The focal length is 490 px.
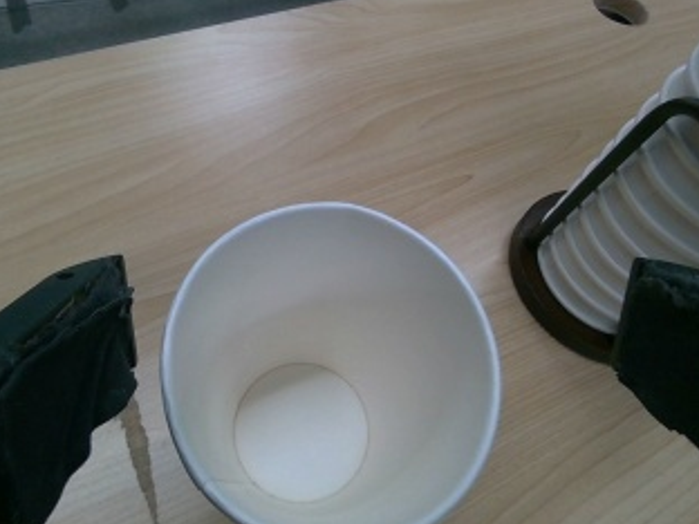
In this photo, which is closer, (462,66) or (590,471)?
(590,471)

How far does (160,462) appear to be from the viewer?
0.651 feet

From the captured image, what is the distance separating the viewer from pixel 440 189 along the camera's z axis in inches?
11.81

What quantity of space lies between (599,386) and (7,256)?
30.4cm

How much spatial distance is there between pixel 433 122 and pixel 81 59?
0.234 meters

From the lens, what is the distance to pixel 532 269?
264 millimetres

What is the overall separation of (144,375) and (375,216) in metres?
0.140

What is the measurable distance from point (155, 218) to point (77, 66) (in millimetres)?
133

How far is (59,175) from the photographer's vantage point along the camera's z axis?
10.23 inches

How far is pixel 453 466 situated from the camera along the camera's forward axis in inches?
4.97

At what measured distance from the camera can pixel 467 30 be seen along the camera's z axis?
1.271 feet

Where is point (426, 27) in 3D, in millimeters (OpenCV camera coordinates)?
(59, -182, 381)

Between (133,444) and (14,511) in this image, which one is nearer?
(14,511)

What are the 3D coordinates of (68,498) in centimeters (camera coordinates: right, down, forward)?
(-11.2, 9.4, 18.6)

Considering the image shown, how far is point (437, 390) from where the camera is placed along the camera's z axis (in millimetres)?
159

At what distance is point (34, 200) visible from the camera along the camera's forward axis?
24.9cm

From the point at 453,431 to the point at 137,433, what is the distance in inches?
5.41

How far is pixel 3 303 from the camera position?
0.722 ft

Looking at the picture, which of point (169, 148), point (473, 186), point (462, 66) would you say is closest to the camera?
point (169, 148)

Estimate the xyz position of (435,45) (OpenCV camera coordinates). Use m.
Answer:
(0.064, -0.163, 0.370)

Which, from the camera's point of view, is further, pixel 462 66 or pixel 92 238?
pixel 462 66

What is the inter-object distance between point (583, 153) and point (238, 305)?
27.8 centimetres

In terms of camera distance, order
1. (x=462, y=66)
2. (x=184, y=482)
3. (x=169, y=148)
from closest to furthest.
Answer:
(x=184, y=482), (x=169, y=148), (x=462, y=66)
